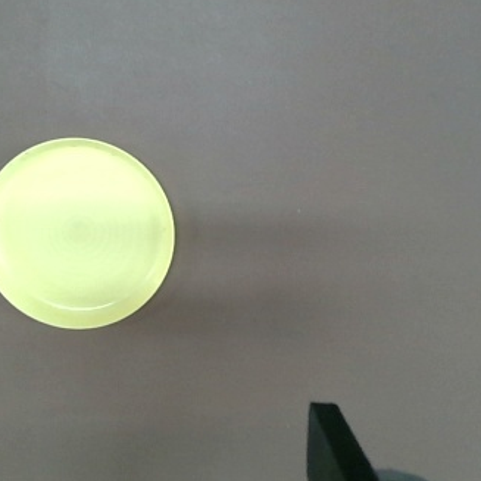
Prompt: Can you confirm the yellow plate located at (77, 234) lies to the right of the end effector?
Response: No.

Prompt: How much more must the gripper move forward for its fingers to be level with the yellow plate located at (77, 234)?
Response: About 15.4 in.

